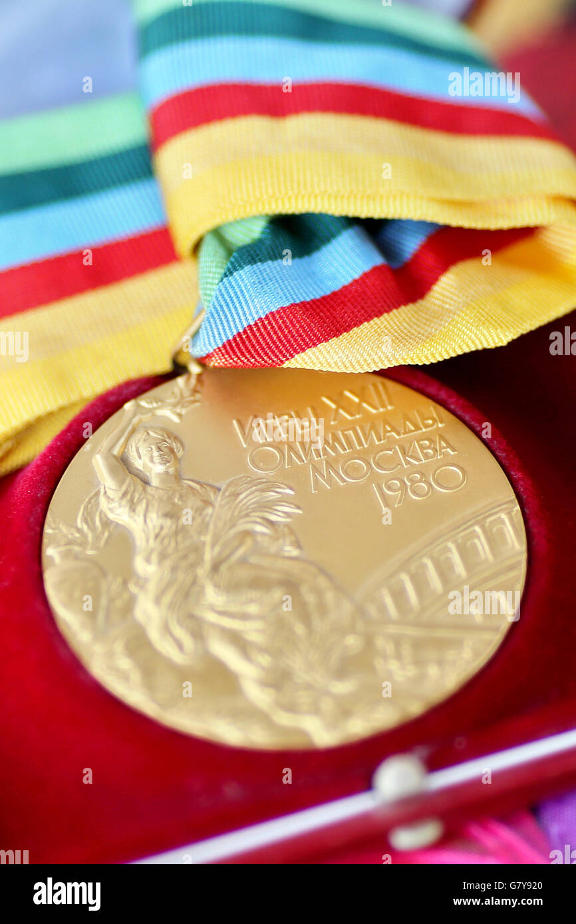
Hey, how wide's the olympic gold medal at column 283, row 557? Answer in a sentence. The olympic gold medal at column 283, row 557 measures 60 mm across.
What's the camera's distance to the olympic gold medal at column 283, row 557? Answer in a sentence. The olympic gold medal at column 283, row 557 appears at a camera distance of 154 mm.
